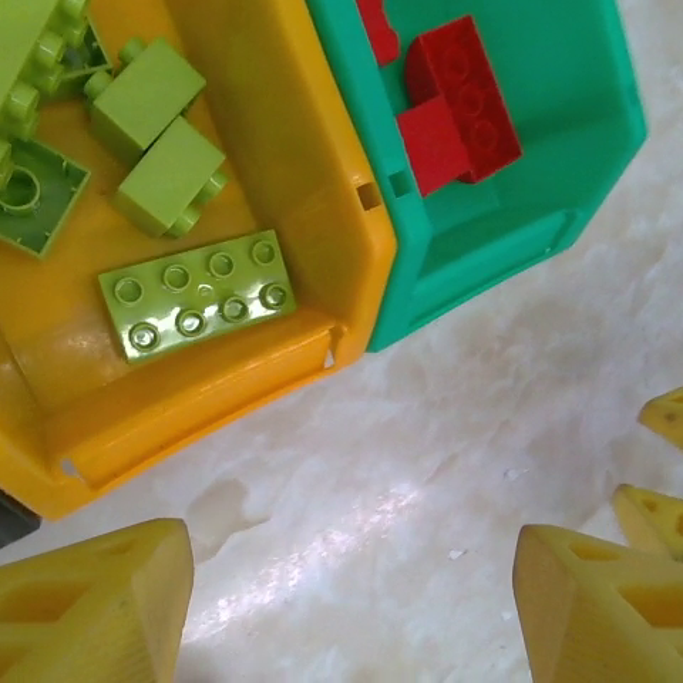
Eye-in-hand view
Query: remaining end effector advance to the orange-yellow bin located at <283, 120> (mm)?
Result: ~110 millimeters.
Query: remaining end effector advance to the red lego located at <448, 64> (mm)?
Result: ~194 millimeters.
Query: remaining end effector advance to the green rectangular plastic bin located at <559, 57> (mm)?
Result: ~176 millimeters.
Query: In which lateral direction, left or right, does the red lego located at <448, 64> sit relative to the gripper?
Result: Right.
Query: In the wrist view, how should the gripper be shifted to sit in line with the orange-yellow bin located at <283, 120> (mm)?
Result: Left by 21 millimeters and up by 59 millimeters.
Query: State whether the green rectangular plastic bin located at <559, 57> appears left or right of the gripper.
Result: Right.
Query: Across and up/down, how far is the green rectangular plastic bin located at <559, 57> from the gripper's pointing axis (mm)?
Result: Right by 80 millimeters and up by 78 millimeters.
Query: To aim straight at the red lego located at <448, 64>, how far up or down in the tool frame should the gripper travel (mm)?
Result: Up by 76 millimeters.
